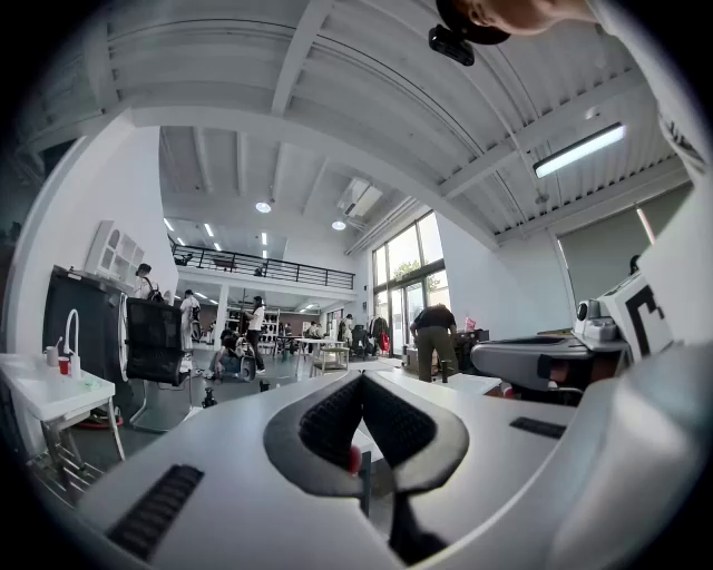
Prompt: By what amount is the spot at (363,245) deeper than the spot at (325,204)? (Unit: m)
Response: 1.29 m.

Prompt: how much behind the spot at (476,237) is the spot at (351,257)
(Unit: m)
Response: 4.97 m.

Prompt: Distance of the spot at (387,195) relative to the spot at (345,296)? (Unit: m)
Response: 4.06 m.

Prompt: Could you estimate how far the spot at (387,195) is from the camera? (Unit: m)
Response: 5.00 m.

